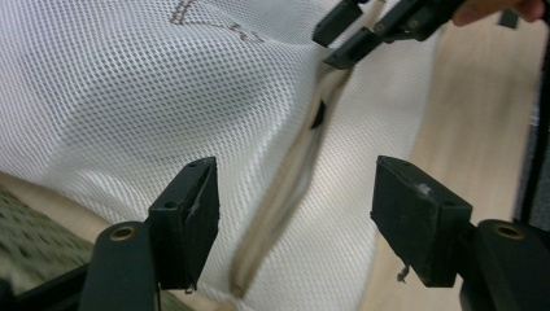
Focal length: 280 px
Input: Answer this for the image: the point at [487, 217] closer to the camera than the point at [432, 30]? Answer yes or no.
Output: no
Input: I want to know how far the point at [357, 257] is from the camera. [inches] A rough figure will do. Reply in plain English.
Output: 8 inches, roughly.
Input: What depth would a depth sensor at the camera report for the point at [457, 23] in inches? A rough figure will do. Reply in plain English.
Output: About 7 inches from the camera.
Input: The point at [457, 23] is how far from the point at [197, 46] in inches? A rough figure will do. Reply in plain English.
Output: Approximately 7 inches.
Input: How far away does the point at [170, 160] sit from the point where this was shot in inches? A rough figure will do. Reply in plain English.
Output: Its depth is about 8 inches.
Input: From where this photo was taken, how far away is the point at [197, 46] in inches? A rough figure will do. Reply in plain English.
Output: Approximately 7 inches.
